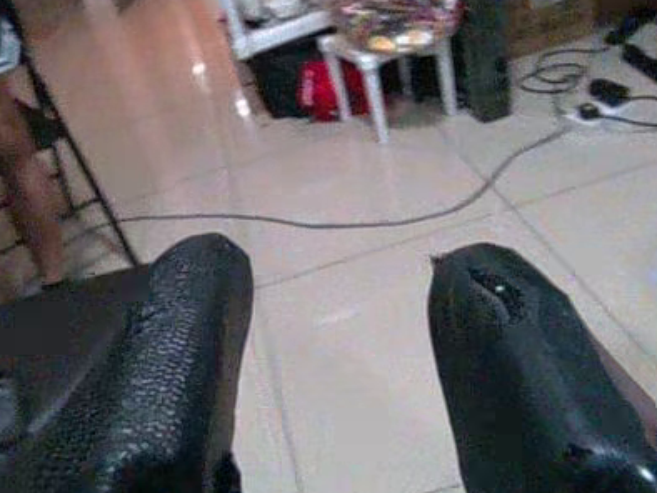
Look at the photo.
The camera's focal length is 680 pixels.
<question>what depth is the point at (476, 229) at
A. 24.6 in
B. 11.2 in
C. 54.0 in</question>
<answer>C. 54.0 in</answer>
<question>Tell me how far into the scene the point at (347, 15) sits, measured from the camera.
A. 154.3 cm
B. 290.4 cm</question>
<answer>A. 154.3 cm</answer>
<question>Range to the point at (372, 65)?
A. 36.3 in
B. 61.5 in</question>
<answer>B. 61.5 in</answer>
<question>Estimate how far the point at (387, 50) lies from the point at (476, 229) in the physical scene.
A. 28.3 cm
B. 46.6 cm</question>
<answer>B. 46.6 cm</answer>
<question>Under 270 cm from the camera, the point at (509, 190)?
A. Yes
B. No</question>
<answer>A. Yes</answer>
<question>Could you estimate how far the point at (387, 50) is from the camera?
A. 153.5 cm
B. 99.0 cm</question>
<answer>A. 153.5 cm</answer>
